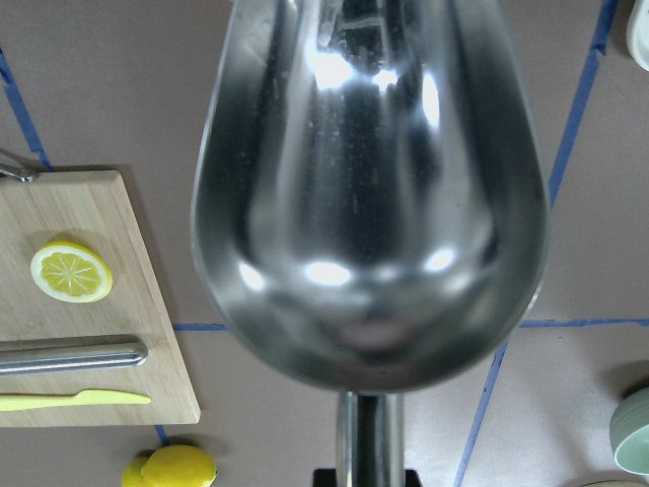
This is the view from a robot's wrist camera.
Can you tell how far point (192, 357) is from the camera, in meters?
The camera is 0.500 meters from point (192, 357).
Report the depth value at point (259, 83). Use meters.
About 0.123 meters.
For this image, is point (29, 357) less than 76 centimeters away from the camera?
Yes.
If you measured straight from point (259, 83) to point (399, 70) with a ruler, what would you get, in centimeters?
My estimate is 3.7 centimeters.
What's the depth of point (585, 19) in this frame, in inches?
11.6 inches, roughly.
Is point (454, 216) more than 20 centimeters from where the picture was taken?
No.
